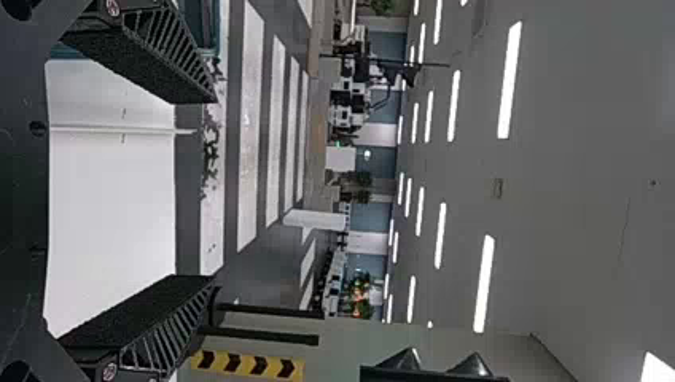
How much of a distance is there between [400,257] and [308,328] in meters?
8.54

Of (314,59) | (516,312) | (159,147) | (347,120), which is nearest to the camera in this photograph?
(159,147)

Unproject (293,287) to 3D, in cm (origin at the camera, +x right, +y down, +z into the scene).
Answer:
(-80.2, 178.9, 629.7)

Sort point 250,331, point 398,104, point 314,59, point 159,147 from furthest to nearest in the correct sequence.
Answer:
point 398,104, point 314,59, point 250,331, point 159,147

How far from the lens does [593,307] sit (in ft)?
7.45

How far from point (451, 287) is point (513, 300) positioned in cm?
218.8

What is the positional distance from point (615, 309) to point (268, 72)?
11.769 ft

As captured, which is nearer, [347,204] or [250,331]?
[250,331]

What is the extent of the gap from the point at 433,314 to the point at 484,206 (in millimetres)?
2946

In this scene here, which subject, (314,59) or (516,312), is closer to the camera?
(516,312)

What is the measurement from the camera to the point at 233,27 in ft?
8.99

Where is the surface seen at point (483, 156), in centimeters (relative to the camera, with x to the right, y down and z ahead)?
(192.3, -43.3, 455.5)

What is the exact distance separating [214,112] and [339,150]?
20.731ft

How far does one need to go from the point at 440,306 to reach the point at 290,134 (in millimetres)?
3928

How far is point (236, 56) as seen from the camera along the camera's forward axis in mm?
2857

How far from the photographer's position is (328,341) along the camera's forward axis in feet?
8.94

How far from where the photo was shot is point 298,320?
3005mm

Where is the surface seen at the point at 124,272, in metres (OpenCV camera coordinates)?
(-0.338, 0.133, 0.545)

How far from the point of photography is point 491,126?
4.38 meters

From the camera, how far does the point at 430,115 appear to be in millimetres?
8281

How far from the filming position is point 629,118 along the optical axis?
207.9 cm

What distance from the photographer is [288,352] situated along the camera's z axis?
2.54 metres

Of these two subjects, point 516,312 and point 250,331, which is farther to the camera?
point 516,312
